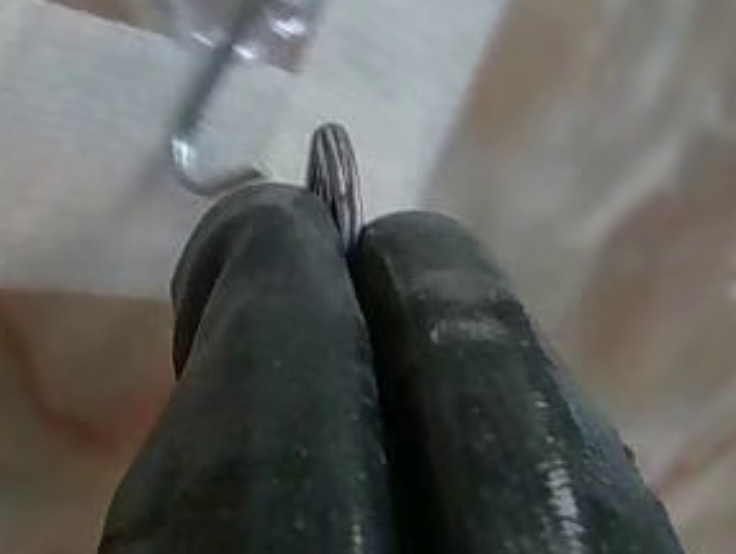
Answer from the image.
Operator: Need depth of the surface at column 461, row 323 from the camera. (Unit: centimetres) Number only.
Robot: 7.2
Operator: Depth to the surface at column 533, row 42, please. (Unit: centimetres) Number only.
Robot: 15.3
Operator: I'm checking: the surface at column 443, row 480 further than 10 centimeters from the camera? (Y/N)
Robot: N
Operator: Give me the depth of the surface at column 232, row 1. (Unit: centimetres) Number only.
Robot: 11.4
